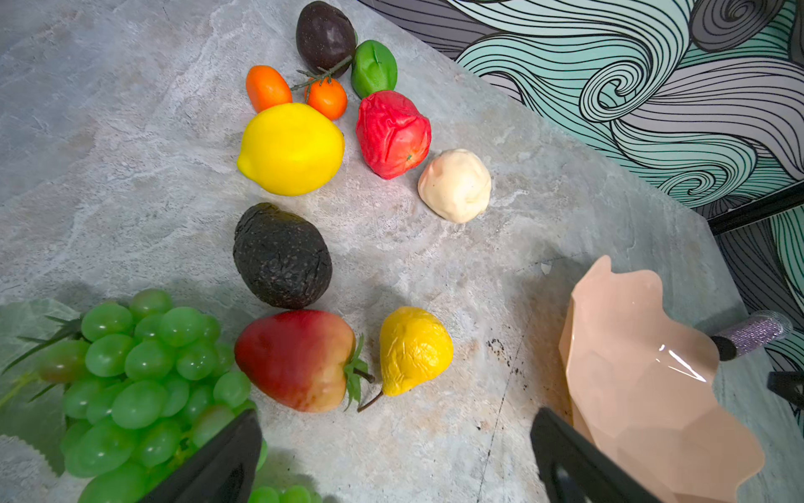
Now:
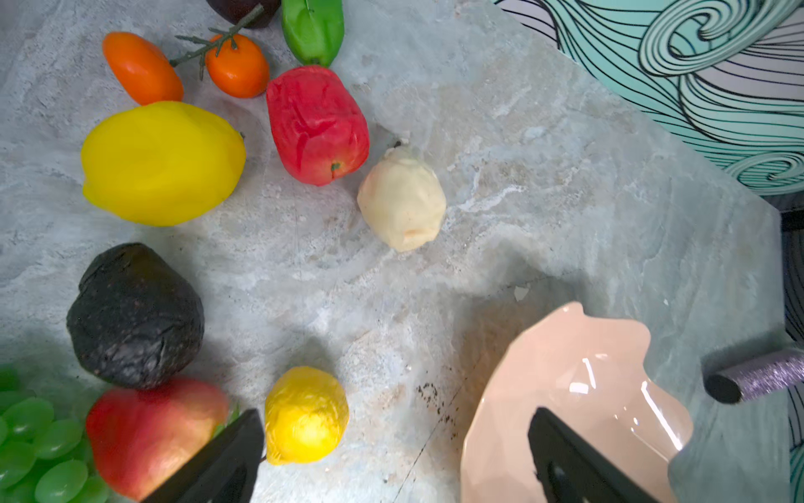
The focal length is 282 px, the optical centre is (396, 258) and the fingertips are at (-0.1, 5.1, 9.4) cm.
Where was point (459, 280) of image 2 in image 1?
[499, 256]
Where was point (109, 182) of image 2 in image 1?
[264, 153]
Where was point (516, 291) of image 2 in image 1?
[542, 267]
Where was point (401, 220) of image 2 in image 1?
[465, 187]
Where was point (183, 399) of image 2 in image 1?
[328, 317]
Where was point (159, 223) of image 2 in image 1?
[285, 192]
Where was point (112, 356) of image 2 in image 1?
[287, 264]
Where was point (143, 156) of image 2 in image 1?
[295, 132]
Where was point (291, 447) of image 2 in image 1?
[414, 365]
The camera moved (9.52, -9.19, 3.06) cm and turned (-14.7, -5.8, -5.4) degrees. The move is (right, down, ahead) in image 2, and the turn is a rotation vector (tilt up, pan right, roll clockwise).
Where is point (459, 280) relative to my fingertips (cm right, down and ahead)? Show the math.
In image 1: (499, 256)
Lens distortion: small
With the camera's turn undone = (499, 256) rotated by (14.7, 5.8, 5.4) degrees = (540, 192)
Parallax in y = 192 − 280 = -88 px
Pixels from centre = 192 − 258 = -66 px
Depth = (focal length × move down − pixels from centre × move ahead) ÷ parallax = (282 × (-9.19) − (-66) × 3.06) ÷ (-88) = (-2591.58 − (-201.96)) ÷ (-88) = -2389.62 ÷ (-88) = 27.2 cm
Right of the camera = (x − centre x) × depth ÷ focal length = (459 − 396) × 27.2 ÷ 282 = 6.1 cm
Down from the camera = (y − centre y) × depth ÷ focal length = (280 − 258) × 27.2 ÷ 282 = 2.1 cm
Offset = (right, down, depth) − fingertips = (6.1, 2.1, 27.2) − (-0.1, 5.1, 9.4) = (6.2, -3.0, 17.8) cm
Would the fingertips close on that exact spot? no
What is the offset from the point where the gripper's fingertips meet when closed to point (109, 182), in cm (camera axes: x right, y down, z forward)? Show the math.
In image 1: (264, 153)
Lens distortion: small
With the camera's turn undone = (264, 153) rotated by (14.7, 5.8, 5.4) degrees = (296, 54)
Parallax in x = 296 − 109 = 187 px
Pixels from centre = 296 − 396 = -100 px
Depth = (focal length × move right − pixels from centre × move ahead) ÷ parallax = (282 × 9.52 − (-100) × 3.06) ÷ 187 = (2684.64 − (-306)) ÷ 187 = 2990.64 ÷ 187 = 16.0 cm
Right of the camera ≈ -16.3 cm
Down from the camera ≈ -4.0 cm
Offset = (right, down, depth) − fingertips = (-16.3, -4.0, 16.0) − (-0.1, 5.1, 9.4) = (-16.2, -9.1, 6.6) cm
Would the fingertips close on that exact spot? no
